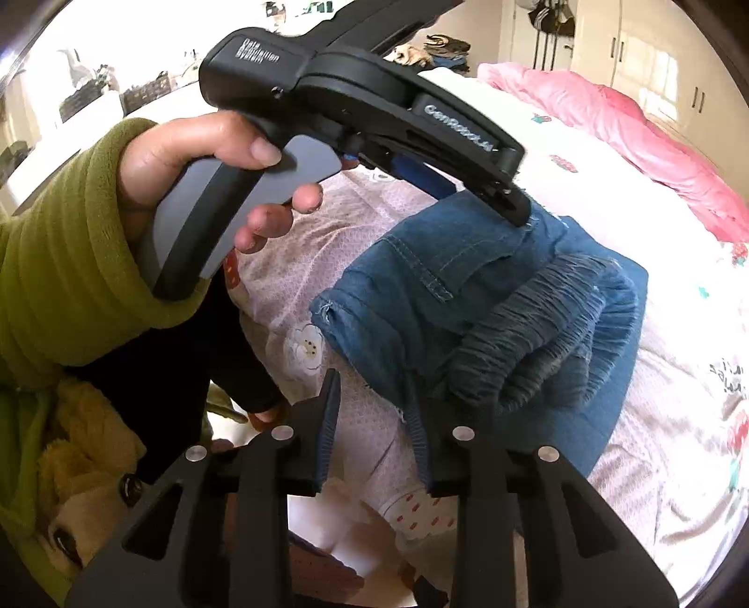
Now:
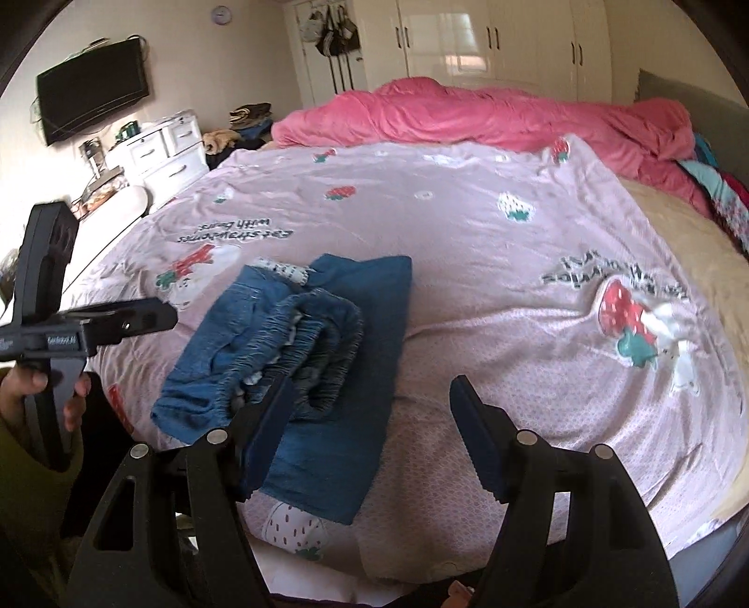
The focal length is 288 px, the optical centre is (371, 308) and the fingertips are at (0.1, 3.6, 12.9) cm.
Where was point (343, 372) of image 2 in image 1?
[611, 369]
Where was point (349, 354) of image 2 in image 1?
[618, 350]
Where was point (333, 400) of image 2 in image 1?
[593, 396]
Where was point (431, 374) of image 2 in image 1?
[642, 406]
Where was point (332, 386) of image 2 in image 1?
[594, 378]
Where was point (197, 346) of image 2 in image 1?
[440, 236]
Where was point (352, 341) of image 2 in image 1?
[619, 337]
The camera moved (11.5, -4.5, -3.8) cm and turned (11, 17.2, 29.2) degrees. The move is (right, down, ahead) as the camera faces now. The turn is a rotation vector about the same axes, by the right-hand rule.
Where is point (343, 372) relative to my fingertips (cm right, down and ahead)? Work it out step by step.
Match in image 1: (611, 369)
Lens distortion: too large to triangulate
Depth ≈ 18.7 cm
Right of the camera ≈ -1.9 cm
Down from the camera ≈ 4.3 cm
Offset = (right, down, depth) - fingertips = (-1.9, 4.3, 18.7) - (0.1, 3.6, 12.9) = (-2.0, 0.7, 5.8) cm
If I closed now, would that point be between the fingertips? no
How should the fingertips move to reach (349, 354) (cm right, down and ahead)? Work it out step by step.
Match in image 1: (618, 350)
Lens distortion: too large to triangulate
Depth ≈ 19.4 cm
Right of the camera = (x - centre x) * depth / focal length = (349 - 371) * 19.4 / 288 = -1.5 cm
Down from the camera = (y - centre y) * depth / focal length = (354 - 308) * 19.4 / 288 = 3.1 cm
Offset = (right, down, depth) - fingertips = (-1.5, 3.1, 19.4) - (0.1, 3.6, 12.9) = (-1.6, -0.5, 6.5) cm
If I closed now, would that point be between the fingertips? no
